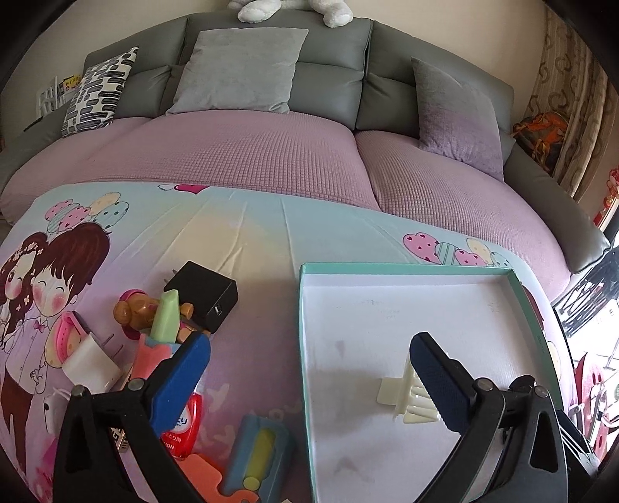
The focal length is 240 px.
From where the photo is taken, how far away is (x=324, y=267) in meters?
0.20

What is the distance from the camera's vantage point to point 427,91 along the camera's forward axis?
55.7 centimetres

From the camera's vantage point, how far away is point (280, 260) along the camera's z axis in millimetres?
234

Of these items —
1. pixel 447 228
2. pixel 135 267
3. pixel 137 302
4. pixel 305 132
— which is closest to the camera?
pixel 137 302

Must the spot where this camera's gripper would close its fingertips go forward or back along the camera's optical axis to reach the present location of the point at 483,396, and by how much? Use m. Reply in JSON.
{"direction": "back", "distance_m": 0.075}

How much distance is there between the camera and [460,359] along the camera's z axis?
7.20 inches

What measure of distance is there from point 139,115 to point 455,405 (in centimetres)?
117.7

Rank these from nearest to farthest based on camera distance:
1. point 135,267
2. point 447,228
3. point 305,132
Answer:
point 135,267, point 447,228, point 305,132

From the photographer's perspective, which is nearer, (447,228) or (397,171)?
(447,228)

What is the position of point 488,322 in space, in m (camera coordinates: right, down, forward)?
(0.209, 0.065, 0.213)

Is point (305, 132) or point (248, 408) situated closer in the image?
point (248, 408)

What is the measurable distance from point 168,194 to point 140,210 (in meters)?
0.05

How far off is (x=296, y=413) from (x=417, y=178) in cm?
47.9

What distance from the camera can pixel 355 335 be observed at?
191mm

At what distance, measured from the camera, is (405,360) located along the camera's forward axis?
7.11 inches

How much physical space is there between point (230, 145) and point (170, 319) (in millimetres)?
397

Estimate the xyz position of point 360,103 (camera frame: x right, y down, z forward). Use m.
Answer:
(0.189, -0.597, 0.707)

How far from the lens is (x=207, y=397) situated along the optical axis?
0.474 feet

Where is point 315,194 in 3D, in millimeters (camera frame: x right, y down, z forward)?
(11, -112, 359)

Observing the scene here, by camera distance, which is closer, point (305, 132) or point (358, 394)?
point (358, 394)

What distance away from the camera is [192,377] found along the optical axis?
0.277ft

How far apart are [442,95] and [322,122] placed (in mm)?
429

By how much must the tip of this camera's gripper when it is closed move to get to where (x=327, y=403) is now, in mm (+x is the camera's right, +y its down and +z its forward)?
(14, 65, 22)

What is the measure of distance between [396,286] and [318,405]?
0.14 meters

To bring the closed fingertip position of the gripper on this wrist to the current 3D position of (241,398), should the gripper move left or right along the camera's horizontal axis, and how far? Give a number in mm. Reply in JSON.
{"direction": "left", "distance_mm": 49}

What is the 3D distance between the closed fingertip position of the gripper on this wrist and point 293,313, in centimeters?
7.1

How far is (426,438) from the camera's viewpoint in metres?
0.14
